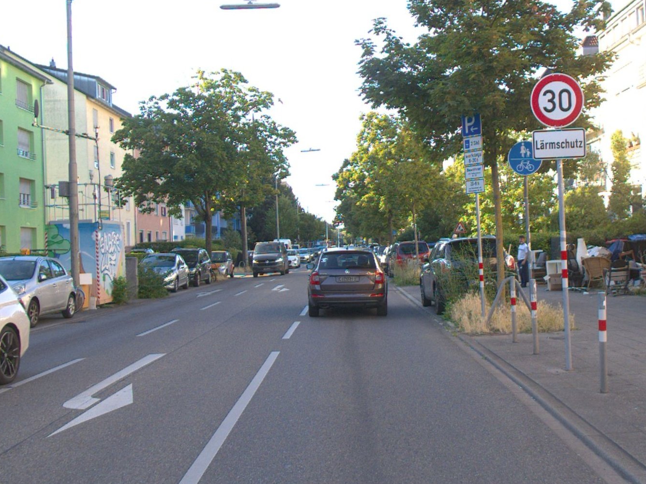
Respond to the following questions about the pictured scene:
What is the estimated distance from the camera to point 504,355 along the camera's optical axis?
1010 centimetres

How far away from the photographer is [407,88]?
1431cm

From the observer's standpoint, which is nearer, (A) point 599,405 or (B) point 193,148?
(A) point 599,405

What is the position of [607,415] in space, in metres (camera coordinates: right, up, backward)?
(2.39, -1.40, -6.50)

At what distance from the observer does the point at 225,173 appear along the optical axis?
135 feet

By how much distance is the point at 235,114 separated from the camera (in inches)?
1658

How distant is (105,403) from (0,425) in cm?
99

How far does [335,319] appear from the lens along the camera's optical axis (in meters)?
16.3

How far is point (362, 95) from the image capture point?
52.6 ft

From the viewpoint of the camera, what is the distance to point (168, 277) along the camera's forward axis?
28.9 m

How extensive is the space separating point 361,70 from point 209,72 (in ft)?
95.5

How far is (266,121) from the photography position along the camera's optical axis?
42.8m

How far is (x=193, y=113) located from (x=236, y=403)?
1307 inches

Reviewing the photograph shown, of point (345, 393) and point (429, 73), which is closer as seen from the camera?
point (345, 393)

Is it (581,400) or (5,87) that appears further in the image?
(5,87)

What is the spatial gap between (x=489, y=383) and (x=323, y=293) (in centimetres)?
790

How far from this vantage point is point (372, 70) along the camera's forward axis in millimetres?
13904

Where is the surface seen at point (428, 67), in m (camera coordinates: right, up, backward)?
(1.87, 2.94, -13.72)

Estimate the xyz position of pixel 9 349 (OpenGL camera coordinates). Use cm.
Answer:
(-366, -120, -934)

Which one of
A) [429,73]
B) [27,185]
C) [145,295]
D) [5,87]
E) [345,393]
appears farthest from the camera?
[27,185]

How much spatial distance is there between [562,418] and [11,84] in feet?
144

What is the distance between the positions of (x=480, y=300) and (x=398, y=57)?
4.45 metres

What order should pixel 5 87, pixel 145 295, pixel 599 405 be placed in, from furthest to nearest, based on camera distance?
pixel 5 87, pixel 145 295, pixel 599 405
